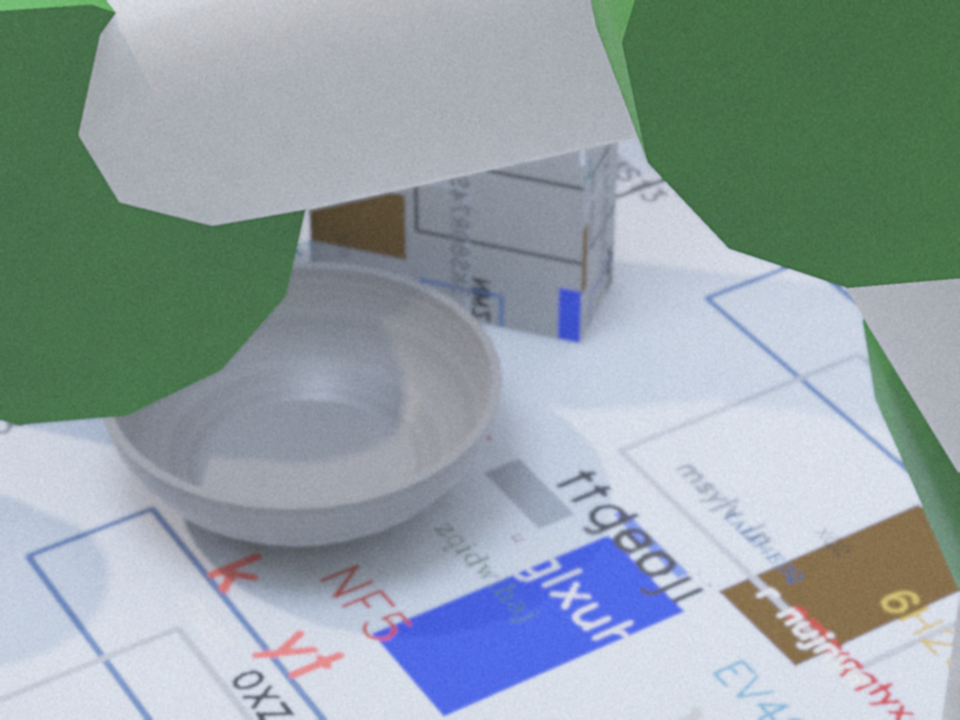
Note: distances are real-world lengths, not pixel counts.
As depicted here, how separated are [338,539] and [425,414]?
0.070 m

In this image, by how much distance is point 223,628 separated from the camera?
764 mm

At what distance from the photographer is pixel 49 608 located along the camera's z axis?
30.33 inches

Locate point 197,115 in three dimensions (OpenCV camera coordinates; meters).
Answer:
(-0.048, -0.042, 0.471)

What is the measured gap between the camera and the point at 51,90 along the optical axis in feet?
1.578

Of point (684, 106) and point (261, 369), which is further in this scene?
point (261, 369)

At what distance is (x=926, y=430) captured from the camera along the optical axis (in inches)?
19.99

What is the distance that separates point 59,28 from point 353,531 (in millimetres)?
309

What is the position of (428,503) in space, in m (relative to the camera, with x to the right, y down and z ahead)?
(-0.014, 0.040, 0.774)

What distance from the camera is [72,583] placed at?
30.65 inches

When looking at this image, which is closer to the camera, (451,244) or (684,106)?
(684,106)

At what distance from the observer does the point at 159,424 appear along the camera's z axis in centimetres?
81.5

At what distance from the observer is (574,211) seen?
2.750ft

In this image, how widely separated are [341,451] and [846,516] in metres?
0.150

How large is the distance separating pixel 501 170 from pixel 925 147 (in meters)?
0.448

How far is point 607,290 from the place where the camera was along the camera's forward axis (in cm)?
88.9

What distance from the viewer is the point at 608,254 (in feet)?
2.886

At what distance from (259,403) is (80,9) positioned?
1.219 ft

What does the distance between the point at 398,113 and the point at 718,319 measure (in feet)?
1.437

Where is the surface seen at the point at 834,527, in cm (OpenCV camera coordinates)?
(10.3, 4.9, 79.8)

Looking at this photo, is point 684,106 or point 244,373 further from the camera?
point 244,373
